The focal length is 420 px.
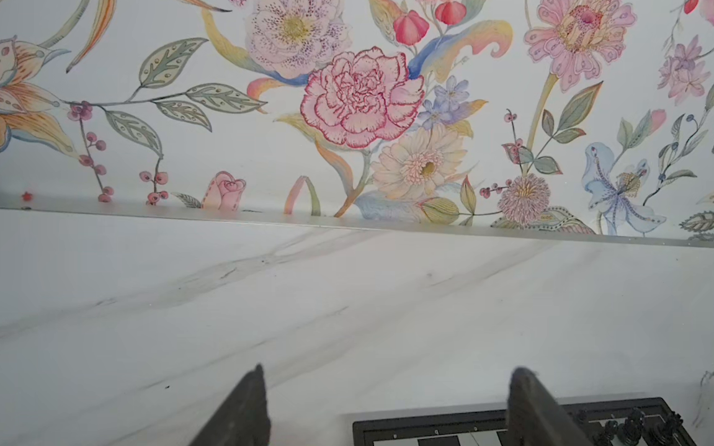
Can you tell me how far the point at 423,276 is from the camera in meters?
0.534

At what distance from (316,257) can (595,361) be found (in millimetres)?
339

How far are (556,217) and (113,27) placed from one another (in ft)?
2.204

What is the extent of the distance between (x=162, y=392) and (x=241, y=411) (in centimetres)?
33.9

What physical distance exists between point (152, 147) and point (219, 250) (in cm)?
15.2

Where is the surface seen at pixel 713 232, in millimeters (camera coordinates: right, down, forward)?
(673, 16, 746)

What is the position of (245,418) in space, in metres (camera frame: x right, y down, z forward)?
(-0.021, 0.034, 0.087)

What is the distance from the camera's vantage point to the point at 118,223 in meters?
0.519

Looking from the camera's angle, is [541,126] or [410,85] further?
[541,126]

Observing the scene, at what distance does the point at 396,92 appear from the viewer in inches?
20.85

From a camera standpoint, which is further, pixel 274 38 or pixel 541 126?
pixel 541 126

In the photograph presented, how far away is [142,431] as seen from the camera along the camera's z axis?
360mm

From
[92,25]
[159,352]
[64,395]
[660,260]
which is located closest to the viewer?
[64,395]

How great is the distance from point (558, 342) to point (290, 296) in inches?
12.17

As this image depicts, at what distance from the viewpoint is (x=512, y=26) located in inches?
19.44

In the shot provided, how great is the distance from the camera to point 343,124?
1.795ft

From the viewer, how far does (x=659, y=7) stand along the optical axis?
19.49 inches

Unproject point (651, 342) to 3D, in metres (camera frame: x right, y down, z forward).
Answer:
(0.361, 0.134, 0.508)

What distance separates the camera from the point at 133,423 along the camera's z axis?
1.190 ft

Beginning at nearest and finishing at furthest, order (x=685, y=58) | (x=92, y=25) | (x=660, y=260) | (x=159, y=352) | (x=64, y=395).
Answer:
(x=64, y=395)
(x=159, y=352)
(x=92, y=25)
(x=685, y=58)
(x=660, y=260)

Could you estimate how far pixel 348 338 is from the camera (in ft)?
1.474

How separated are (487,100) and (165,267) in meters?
0.440

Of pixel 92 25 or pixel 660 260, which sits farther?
pixel 660 260
